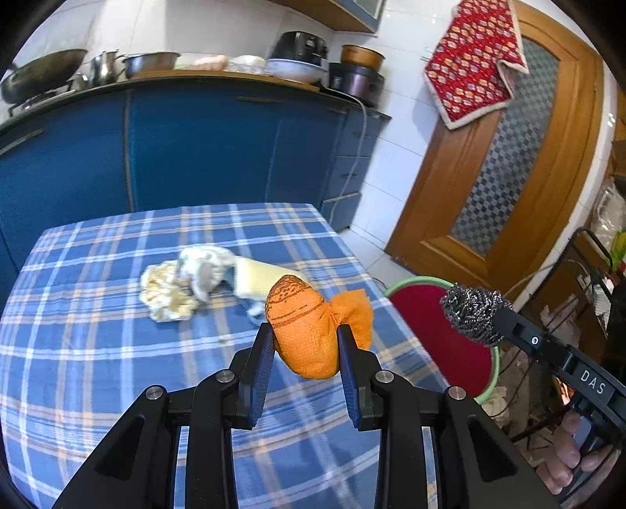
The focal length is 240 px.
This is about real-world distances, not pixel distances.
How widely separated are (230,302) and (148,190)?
45.6 cm

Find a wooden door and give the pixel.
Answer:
[508,175]

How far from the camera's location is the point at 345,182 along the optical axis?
1210 millimetres

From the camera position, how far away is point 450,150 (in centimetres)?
93.0

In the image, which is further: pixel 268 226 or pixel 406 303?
pixel 406 303

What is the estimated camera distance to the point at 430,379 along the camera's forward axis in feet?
0.719

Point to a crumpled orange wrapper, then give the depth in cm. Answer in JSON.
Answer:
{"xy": [309, 325], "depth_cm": 11.0}

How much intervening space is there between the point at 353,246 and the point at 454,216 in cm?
62.5

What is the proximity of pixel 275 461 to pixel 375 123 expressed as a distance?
1.357 m

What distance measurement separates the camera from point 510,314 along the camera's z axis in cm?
12.3

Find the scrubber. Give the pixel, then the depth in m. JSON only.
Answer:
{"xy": [472, 313], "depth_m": 0.145}

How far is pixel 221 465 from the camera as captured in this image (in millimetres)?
42

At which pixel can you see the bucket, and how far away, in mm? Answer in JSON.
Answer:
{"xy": [443, 333], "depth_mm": 421}

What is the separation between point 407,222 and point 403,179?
24.9cm

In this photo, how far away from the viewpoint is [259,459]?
0.138 metres

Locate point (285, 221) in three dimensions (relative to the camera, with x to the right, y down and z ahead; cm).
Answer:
(-3.7, -7.8, 40.4)

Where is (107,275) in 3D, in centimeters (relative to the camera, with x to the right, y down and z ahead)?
(-25.5, 1.0, 22.8)

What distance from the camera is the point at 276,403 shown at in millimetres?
180

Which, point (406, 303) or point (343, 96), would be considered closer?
point (406, 303)

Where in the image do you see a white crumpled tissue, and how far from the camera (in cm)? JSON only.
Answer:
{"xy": [203, 262], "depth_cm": 21.5}

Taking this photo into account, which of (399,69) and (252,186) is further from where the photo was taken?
(399,69)

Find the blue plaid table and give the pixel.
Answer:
[97,352]

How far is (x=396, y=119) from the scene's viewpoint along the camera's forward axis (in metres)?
1.084
